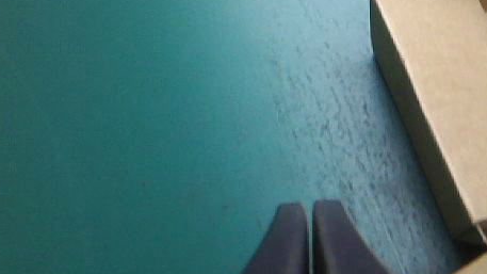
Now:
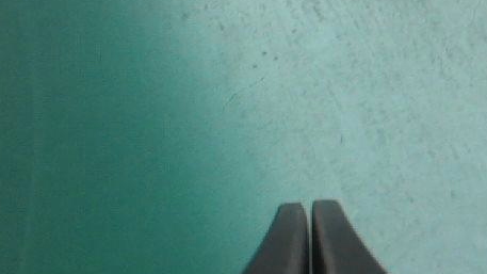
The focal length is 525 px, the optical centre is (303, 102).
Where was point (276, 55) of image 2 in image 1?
hidden
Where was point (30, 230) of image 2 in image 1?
out of view
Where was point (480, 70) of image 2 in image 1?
out of view
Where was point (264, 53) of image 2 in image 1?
hidden
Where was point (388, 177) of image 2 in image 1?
out of view
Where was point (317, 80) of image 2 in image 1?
out of view
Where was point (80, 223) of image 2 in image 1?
out of view
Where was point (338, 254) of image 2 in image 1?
on the gripper
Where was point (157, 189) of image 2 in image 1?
out of view
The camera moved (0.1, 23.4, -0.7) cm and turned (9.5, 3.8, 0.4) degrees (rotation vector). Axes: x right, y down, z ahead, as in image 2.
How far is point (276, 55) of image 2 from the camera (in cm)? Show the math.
In image 1: hidden, so can't triangulate
Depth by eye ≈ 39.8 cm
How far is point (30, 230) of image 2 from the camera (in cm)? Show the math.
In image 1: out of view, so can't triangulate
Depth by eye ≈ 34.5 cm
